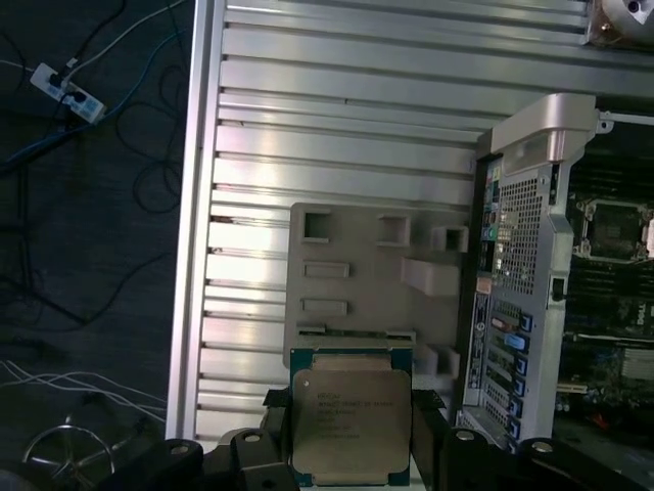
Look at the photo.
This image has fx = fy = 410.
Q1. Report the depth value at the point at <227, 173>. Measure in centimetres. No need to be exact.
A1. 50 cm

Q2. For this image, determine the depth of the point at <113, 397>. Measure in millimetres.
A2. 1321 mm

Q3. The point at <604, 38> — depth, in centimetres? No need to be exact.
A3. 50 cm

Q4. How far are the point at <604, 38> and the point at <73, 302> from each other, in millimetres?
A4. 1492 mm

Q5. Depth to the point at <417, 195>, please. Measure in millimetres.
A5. 508 mm

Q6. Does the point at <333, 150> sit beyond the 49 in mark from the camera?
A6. no

